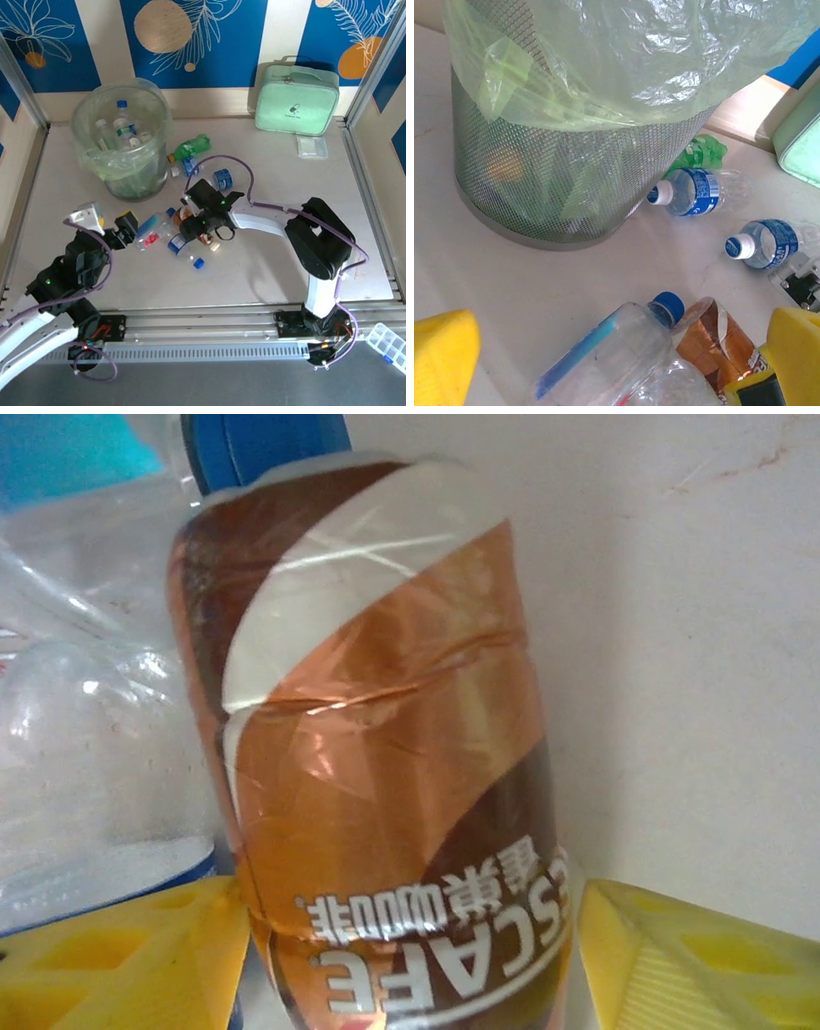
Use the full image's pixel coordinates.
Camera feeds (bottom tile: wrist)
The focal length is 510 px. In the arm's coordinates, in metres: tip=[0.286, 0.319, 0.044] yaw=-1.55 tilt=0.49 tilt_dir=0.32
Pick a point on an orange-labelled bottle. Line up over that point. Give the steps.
Orange-labelled bottle: at (386, 735)
Spot straight below the gripper: (415, 902)
Error right in the image ≈ 0.001 m
Error up in the image ≈ 0.032 m
Image right, in the arm's axes = (cos(yaw), sin(yaw)) = (cos(-1.55), sin(-1.55)) = (0.021, -1.000)
Image up, in the arm's axes = (-sin(yaw), cos(yaw)) = (1.000, 0.021)
Move = error right × image right + error up × image up = 0.001 × (0.021, -1.000) + 0.032 × (1.000, 0.021) = (0.032, 0.000) m
Goal = tip + move = (0.286, 0.319) + (0.032, 0.000) = (0.318, 0.319) m
Length of the move = √(0.032² + 0.000²) = 0.032 m
Lined up before moving (within 0.02 m)? 0.032 ≥ 0.02, so no
